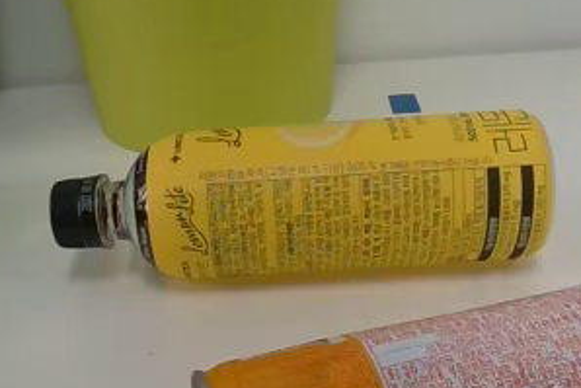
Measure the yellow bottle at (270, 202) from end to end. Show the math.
Real span: about 20.5 cm
Endpoints: (51, 217), (553, 183)
Apparent span = sqrt((553 - 51)^2 + (217 - 183)^2) = 503 px
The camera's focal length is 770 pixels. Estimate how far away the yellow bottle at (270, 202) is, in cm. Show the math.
Depth = focal length * real span / apparent span = 770 * 20.5 / 503 = 31.4 cm
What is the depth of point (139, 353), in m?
0.30
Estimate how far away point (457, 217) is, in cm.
30.3
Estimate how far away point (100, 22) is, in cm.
43.9
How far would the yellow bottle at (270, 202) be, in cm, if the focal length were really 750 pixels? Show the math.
Depth = focal length * real span / apparent span = 750 * 20.5 / 503 = 30.6 cm
